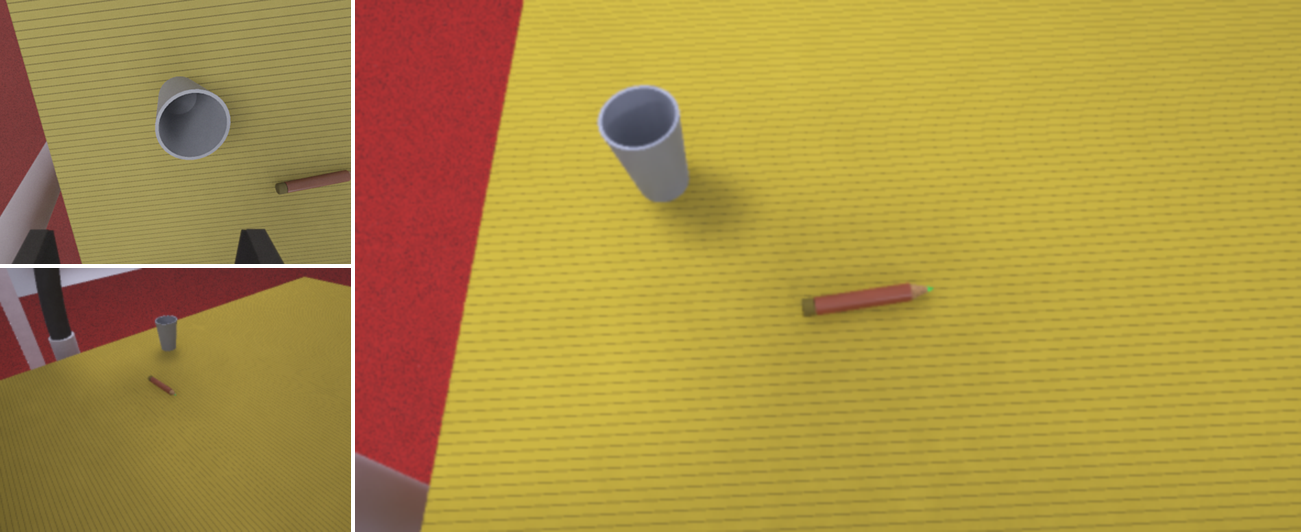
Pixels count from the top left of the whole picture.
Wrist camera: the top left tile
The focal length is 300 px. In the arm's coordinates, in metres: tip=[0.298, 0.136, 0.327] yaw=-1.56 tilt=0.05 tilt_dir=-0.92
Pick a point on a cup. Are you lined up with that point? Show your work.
Cup: at (190, 119)
Where the gripper would land: (137, 82)
Offset right in the picture ≈ 0.060 m
Offset up in the picture ≈ -0.039 m
Picture right, in the arm's axes = (cos(yaw), sin(yaw)) = (cos(-1.56), sin(-1.56)) = (0.011, -1.000)
Picture up, in the arm's axes = (-sin(yaw), cos(yaw)) = (1.000, 0.011)
Move = offset right × picture right + offset up × picture up = 0.060 × (0.011, -1.000) + (-0.039) × (1.000, 0.011) = (-0.038, -0.060) m
Target = tip + move = (0.298, 0.136) + (-0.038, -0.060) = (0.260, 0.076) m
Distance to move = √((-0.038)² + (-0.060)²) = 0.071 m
Lined up (within 0.02 m)? 0.071 ≥ 0.02, so no
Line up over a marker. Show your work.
Marker: at (313, 181)
Where the gripper would land: (137, 82)
Offset right in the picture ≈ 0.233 m
Offset up in the picture ≈ -0.135 m
Picture right, in the arm's axes = (cos(yaw), sin(yaw)) = (cos(-1.56), sin(-1.56)) = (0.011, -1.000)
Picture up, in the arm's axes = (-sin(yaw), cos(yaw)) = (1.000, 0.011)
Move = offset right × picture right + offset up × picture up = 0.233 × (0.011, -1.000) + (-0.135) × (1.000, 0.011) = (-0.132, -0.234) m
Target = tip + move = (0.298, 0.136) + (-0.132, -0.234) = (0.166, -0.098) m
Distance to move = √((-0.132)² + (-0.234)²) = 0.269 m
Lined up to begin with (within 0.02 m)? 0.269 ≥ 0.02, so no
